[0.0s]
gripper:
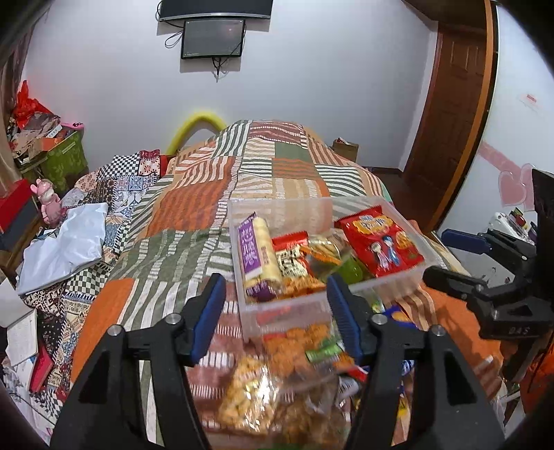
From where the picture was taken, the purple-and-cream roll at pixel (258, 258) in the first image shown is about 23 cm away.
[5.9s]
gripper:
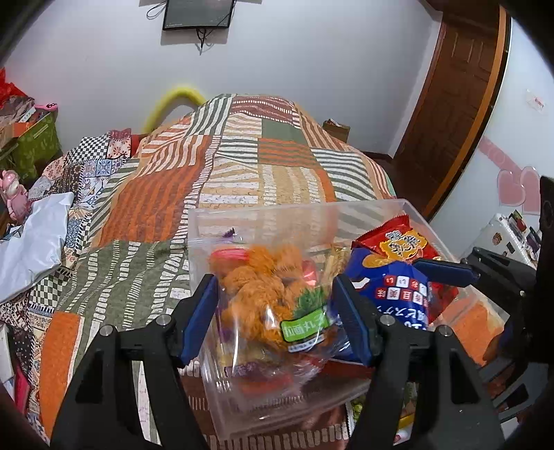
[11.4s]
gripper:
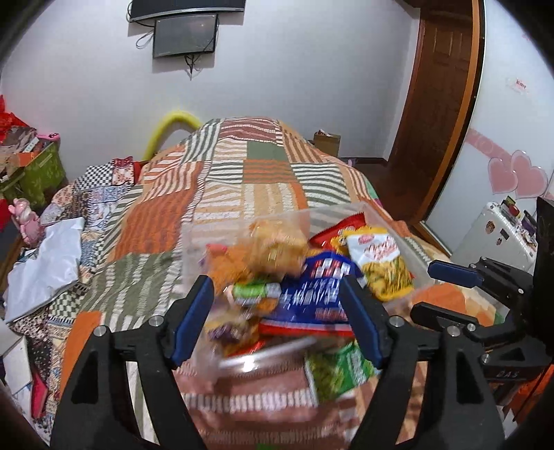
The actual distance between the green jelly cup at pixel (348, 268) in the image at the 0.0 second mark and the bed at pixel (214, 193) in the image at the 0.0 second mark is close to 29 cm.
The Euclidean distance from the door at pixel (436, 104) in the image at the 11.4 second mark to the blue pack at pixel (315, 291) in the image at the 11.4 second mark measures 218 cm.
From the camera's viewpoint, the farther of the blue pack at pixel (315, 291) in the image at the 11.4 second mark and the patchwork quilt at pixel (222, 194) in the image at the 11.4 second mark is the patchwork quilt.
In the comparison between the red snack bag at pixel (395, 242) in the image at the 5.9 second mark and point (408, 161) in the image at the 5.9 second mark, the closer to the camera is the red snack bag at pixel (395, 242) in the image at the 5.9 second mark.
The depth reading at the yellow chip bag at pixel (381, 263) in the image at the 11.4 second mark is 19 cm.
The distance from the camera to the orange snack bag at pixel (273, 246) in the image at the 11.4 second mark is 16 cm.
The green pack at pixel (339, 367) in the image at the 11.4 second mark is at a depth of 16 cm.
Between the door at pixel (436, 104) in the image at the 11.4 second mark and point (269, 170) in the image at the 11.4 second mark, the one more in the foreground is point (269, 170) in the image at the 11.4 second mark.
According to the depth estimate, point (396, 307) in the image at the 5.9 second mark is 10 cm from the camera.
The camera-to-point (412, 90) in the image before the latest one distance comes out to 154 cm.
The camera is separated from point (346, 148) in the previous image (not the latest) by 49 cm.
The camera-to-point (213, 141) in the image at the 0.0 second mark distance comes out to 64 cm.
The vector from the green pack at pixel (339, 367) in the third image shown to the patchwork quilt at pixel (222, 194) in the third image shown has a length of 33 cm.
